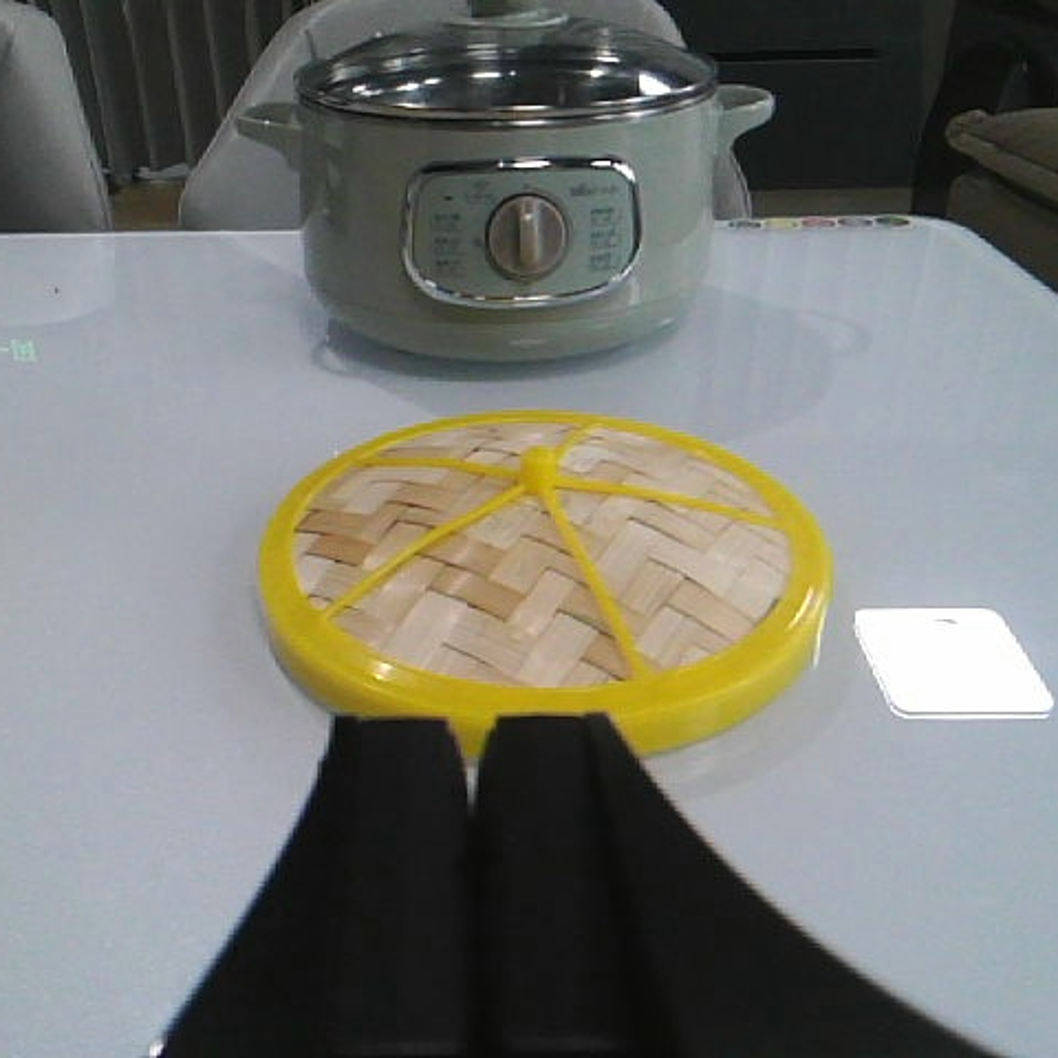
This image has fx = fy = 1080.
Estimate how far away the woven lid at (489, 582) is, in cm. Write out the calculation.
Actual size ≈ 21.0 cm
Edge pixels: (263, 585), (829, 578)
Size in the image = sqrt((829 - 263)^2 + (585 - 578)^2) = 566 px
Distance = focal length * actual size / size in the image = 1080 * 21.0 / 566 = 40.1 cm
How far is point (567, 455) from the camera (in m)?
0.453
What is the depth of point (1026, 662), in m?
0.390
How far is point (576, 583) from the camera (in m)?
0.381
